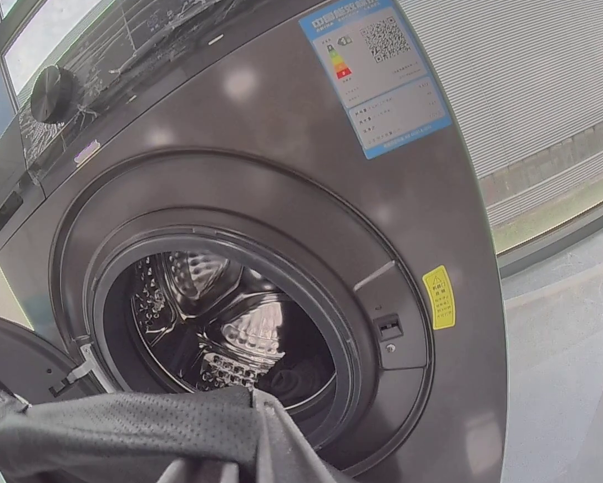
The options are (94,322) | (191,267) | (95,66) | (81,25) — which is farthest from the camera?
(81,25)

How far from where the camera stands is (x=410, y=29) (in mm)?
168

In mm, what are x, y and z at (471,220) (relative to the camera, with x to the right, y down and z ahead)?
(124, -15, 200)

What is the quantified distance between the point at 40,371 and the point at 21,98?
1.648 m

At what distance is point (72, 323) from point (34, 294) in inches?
2.90

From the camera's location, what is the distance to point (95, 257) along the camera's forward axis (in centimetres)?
26.6

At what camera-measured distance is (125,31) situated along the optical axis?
6.96 inches

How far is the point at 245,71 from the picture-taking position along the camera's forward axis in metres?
0.185

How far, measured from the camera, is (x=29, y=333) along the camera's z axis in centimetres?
26.1

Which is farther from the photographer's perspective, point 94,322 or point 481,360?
point 94,322

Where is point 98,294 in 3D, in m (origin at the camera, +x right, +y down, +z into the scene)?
(-0.227, 0.062, 0.272)

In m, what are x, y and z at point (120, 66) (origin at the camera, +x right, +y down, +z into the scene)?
(-0.141, -0.146, 0.182)

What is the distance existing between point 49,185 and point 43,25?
1.574 metres

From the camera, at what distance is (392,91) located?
18.1cm

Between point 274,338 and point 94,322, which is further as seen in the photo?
point 274,338

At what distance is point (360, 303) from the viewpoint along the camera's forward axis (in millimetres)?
239

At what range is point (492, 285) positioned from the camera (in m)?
0.212

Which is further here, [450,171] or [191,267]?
[191,267]

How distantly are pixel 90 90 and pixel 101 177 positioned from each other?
82 millimetres

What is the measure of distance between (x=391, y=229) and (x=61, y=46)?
5.376 feet

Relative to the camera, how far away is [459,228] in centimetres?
20.2

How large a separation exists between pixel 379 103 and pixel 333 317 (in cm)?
16.7

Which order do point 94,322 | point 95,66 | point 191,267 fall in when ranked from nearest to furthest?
point 95,66, point 94,322, point 191,267
